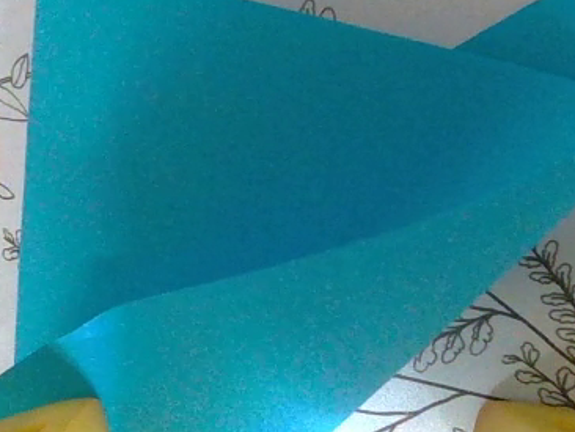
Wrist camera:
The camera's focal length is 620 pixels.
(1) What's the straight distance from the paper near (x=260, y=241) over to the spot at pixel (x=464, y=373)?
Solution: approximately 3.5 cm
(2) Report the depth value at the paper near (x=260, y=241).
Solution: approximately 8.8 cm
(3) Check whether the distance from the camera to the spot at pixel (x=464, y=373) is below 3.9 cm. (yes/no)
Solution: no
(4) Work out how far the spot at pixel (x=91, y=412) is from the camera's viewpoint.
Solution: approximately 8.9 cm
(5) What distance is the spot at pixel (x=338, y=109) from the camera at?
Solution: approximately 8.2 cm
